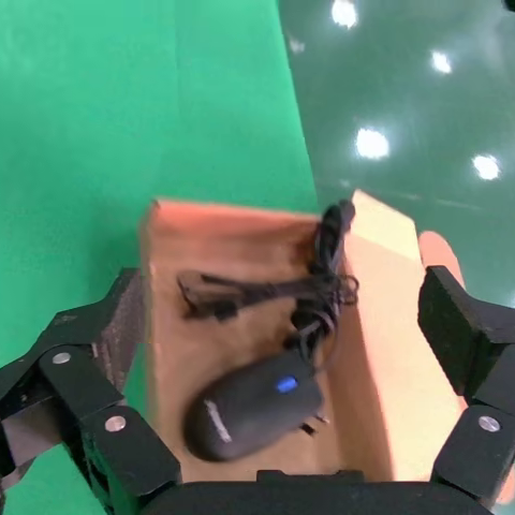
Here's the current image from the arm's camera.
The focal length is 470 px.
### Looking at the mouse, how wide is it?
around 6.2 cm

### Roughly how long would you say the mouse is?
around 11.5 cm

